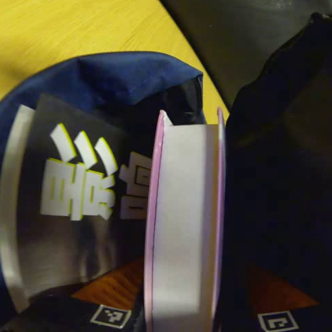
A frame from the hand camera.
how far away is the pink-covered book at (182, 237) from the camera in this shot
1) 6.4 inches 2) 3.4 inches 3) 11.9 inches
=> 2
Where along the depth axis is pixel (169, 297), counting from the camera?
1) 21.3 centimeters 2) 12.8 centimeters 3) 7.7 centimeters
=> 3
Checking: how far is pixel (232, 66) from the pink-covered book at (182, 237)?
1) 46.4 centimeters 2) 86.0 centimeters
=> 1
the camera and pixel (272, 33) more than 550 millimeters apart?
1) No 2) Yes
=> 1
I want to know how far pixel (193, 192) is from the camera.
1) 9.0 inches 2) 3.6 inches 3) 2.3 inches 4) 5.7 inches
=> 2
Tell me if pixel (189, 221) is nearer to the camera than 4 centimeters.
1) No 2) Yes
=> 1
